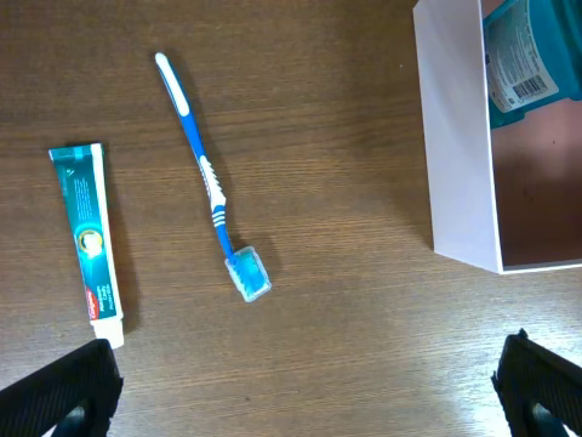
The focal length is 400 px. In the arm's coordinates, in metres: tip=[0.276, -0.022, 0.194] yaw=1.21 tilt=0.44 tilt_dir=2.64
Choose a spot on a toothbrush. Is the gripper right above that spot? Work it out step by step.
Toothbrush: at (241, 261)
Going straight down, the gripper lands at: (290, 258)
Error right in the picture ~ -0.036 m
Error up in the picture ~ -0.002 m
Picture right, in the arm's axes = (cos(yaw), sin(yaw)) = (cos(1.21), sin(1.21)) = (0.353, 0.936)
Picture up, in the arm's axes = (-sin(yaw), cos(yaw)) = (-0.936, 0.353)
Move = error right * picture right + error up * picture up = -0.036 * (0.353, 0.936) + (-0.002) * (-0.936, 0.353) = (-0.011, -0.034) m
New position = tip + move = (0.276, -0.022) + (-0.011, -0.034) = (0.265, -0.056) m
Length of the move = sqrt((-0.011)**2 + (-0.034)**2) = 0.036 m
Lined up (within 0.02 m)? 0.036 >= 0.02, so no
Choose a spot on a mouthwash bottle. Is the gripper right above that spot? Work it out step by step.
Mouthwash bottle: at (570, 47)
Going straight down, the gripper lands at: (290, 258)
Error right in the picture ~ 0.133 m
Error up in the picture ~ 0.118 m
Picture right, in the arm's axes = (cos(yaw), sin(yaw)) = (cos(1.21), sin(1.21)) = (0.353, 0.936)
Picture up, in the arm's axes = (-sin(yaw), cos(yaw)) = (-0.936, 0.353)
Move = error right * picture right + error up * picture up = 0.133 * (0.353, 0.936) + 0.118 * (-0.936, 0.353) = (-0.063, 0.166) m
New position = tip + move = (0.276, -0.022) + (-0.063, 0.166) = (0.213, 0.144) m
Length of the move = sqrt((-0.063)**2 + 0.166**2) = 0.178 m
Lined up (within 0.02 m)? 0.178 >= 0.02, so no
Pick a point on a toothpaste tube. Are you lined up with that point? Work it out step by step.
Toothpaste tube: at (76, 159)
Going straight down, the gripper lands at: (290, 258)
Error right in the picture ~ -0.151 m
Error up in the picture ~ 0.070 m
Picture right, in the arm's axes = (cos(yaw), sin(yaw)) = (cos(1.21), sin(1.21)) = (0.353, 0.936)
Picture up, in the arm's axes = (-sin(yaw), cos(yaw)) = (-0.936, 0.353)
Move = error right * picture right + error up * picture up = -0.151 * (0.353, 0.936) + 0.070 * (-0.936, 0.353) = (-0.119, -0.117) m
New position = tip + move = (0.276, -0.022) + (-0.119, -0.117) = (0.157, -0.139) m
Length of the move = sqrt((-0.119)**2 + (-0.117)**2) = 0.167 m
Lined up (within 0.02 m)? 0.167 >= 0.02, so no
